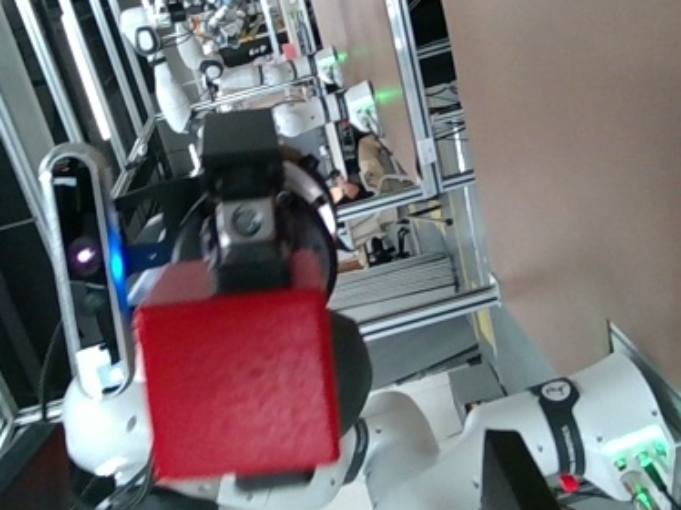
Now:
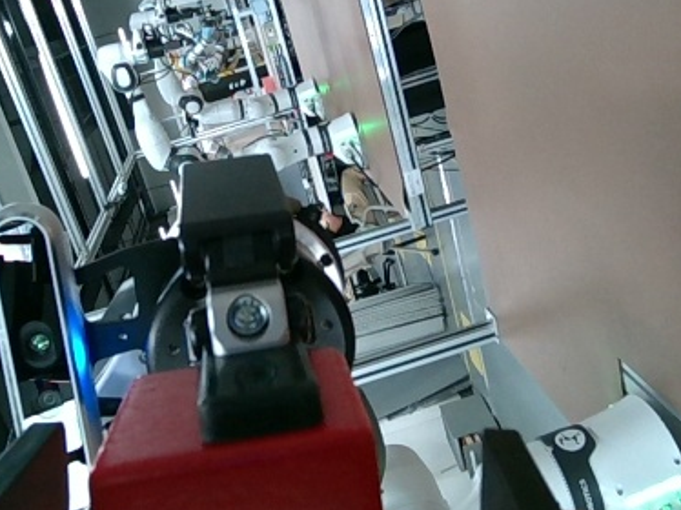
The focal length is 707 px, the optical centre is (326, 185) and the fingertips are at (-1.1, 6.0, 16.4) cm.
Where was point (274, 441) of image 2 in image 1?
[263, 297]
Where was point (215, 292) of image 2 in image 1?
[224, 203]
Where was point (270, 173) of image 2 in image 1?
[269, 121]
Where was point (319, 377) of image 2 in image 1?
[293, 260]
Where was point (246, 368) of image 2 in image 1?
[244, 253]
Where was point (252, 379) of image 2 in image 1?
[246, 258]
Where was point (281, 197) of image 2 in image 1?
[276, 139]
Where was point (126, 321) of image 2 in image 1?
[154, 244]
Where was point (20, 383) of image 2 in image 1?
[70, 286]
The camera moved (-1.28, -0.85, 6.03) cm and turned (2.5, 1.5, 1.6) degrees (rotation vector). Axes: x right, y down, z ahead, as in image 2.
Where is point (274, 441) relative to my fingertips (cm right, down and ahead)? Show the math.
Match in image 1: (263, 297)
Lens distortion: small
Without the rotation = (263, 297) rotated by (-2.5, -1.5, -1.6) degrees = (247, 331)
Parallax in y = 331 - 441 = -110 px
Pixels from centre = 331 - 185 = 146 px
Depth = (focal length × move down - pixels from centre × move ahead) / parallax = (707 × (-0.85) - 146 × 6.03) / (-110) = (-600.95 - 880.38) / (-110) = -1481.33 / (-110) = 13.5 cm
Right of the camera = (x - centre x) × depth / focal length = (274 - 326) × 13.5 / 707 = -1.0 cm
Down from the camera = (y - centre y) × depth / focal length = (441 - 185) × 13.5 / 707 = 4.9 cm
Offset = (right, down, depth) - fingertips = (-1.0, 4.9, 13.5) - (-1.1, 6.0, 16.4) = (0.1, -1.1, -2.9) cm
Would closing now pinch that exact spot? maybe
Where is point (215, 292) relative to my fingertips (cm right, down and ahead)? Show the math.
Match in image 1: (224, 203)
Lens distortion: small
Without the rotation = (224, 203) rotated by (-2.5, -1.5, -1.6) degrees = (206, 237)
Parallax in y = 237 - 292 = -55 px
Pixels from centre = 237 - 185 = 52 px
Depth = (focal length × move down - pixels from centre × move ahead) / parallax = (707 × (-0.85) - 52 × 6.03) / (-55) = (-600.95 - 313.56) / (-55) = -914.51 / (-55) = 16.6 cm
Right of the camera = (x - centre x) × depth / focal length = (215 - 326) × 16.6 / 707 = -2.6 cm
Down from the camera = (y - centre y) × depth / focal length = (292 - 185) × 16.6 / 707 = 2.5 cm
Offset = (right, down, depth) - fingertips = (-2.6, 2.5, 16.6) - (-1.1, 6.0, 16.4) = (-1.5, -3.5, 0.2) cm
Would closing now pinch that exact spot? no
